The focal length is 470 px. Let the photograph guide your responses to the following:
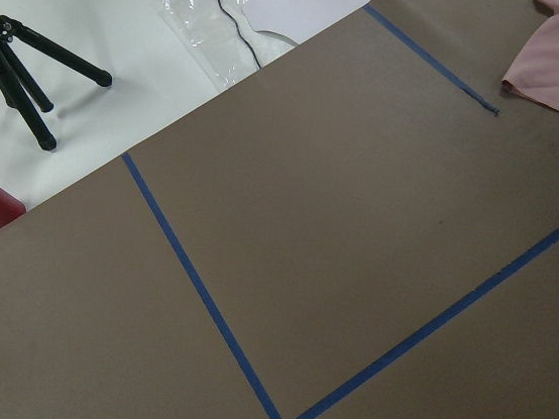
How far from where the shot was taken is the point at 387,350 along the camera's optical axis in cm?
47.0

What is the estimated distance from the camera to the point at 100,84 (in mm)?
821

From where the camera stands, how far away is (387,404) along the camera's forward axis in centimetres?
44.9

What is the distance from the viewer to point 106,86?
830 millimetres

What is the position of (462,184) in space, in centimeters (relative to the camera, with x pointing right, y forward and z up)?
(20.6, 53.4, 2.9)

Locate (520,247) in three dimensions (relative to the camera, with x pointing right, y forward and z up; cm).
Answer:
(24.9, 49.4, -4.0)

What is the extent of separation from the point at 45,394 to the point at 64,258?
15.5cm

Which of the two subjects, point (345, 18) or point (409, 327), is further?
point (345, 18)

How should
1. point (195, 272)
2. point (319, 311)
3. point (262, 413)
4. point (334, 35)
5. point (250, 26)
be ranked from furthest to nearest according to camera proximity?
point (250, 26) → point (334, 35) → point (195, 272) → point (319, 311) → point (262, 413)

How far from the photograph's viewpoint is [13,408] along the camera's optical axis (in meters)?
0.50

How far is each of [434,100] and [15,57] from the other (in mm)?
628

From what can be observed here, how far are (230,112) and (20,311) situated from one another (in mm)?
357

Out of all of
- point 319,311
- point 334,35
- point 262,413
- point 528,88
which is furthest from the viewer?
point 334,35

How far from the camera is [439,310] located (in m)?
0.48

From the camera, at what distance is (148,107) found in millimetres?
794

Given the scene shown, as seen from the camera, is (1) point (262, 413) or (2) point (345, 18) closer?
(1) point (262, 413)

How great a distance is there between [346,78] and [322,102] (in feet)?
0.16

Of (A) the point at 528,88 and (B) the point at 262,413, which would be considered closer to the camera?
(B) the point at 262,413

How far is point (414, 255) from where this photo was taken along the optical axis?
507mm

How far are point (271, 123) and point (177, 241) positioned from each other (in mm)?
195

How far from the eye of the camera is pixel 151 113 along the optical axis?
2.584ft

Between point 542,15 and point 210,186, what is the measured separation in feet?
1.60

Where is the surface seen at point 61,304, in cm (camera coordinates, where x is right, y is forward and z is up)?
(-25.6, 54.6, -11.1)
